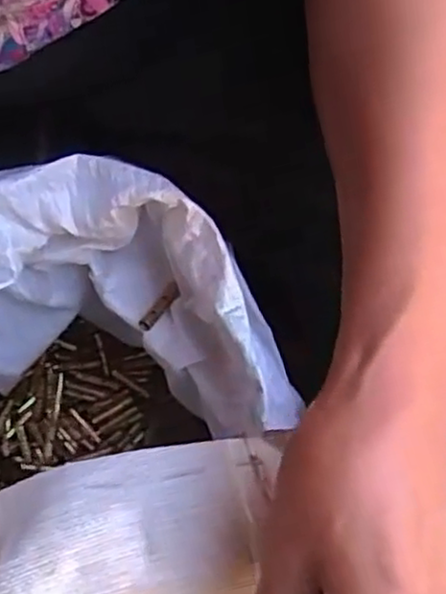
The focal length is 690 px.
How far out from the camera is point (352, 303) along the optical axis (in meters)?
0.263

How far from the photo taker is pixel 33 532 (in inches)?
11.60

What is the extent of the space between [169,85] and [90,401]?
0.301 m

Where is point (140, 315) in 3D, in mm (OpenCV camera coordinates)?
(-56, 13, 462)

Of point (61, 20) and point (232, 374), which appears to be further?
point (232, 374)

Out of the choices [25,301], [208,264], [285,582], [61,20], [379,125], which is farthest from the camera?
[25,301]

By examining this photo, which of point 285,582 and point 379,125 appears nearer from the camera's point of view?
point 285,582

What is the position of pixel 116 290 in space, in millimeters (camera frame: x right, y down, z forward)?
(-72, -4, 460)

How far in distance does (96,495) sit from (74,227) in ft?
0.586

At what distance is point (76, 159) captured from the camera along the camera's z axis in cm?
40.8

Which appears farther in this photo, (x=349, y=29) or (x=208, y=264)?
(x=208, y=264)

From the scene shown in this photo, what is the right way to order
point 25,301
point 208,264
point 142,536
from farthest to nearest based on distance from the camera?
1. point 25,301
2. point 208,264
3. point 142,536

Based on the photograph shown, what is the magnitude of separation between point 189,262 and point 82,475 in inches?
6.01

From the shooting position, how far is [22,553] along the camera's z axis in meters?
0.291

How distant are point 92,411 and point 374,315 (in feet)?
1.372

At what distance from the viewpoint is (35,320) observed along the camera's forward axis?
0.521m

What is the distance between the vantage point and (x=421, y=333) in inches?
9.90

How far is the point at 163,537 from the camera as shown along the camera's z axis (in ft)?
0.994

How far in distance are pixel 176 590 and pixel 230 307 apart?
160 millimetres

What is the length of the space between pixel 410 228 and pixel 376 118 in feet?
0.160

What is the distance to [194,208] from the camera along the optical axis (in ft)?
1.298

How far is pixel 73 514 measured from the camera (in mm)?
300

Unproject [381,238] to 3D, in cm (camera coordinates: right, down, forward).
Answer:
(5.7, -2.1, 26.0)
